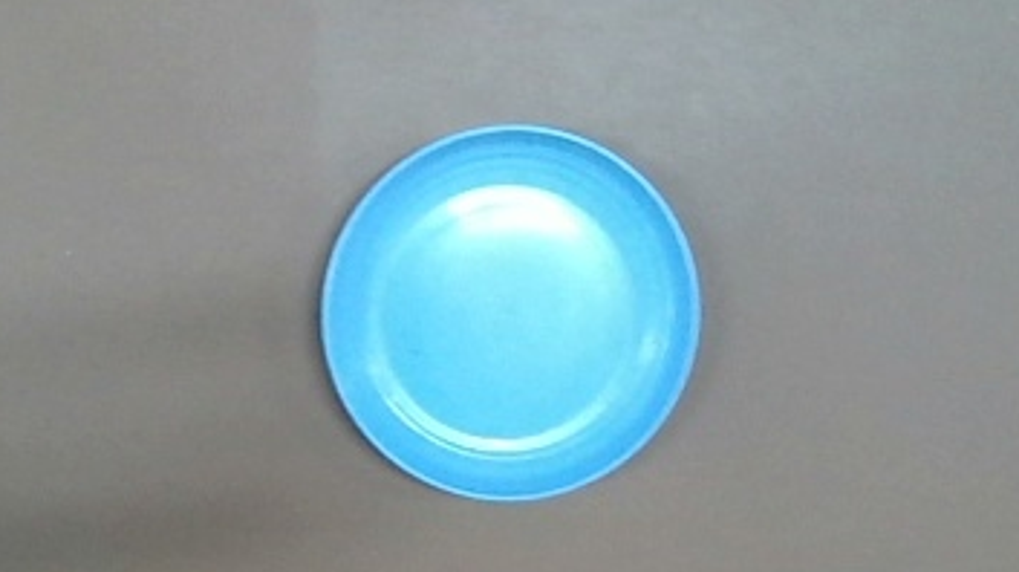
Can you estimate how wide the plate located at x=509, y=307 actually is?
7.8 in
distance from camera to the plate located at x=509, y=307?
23.5 in
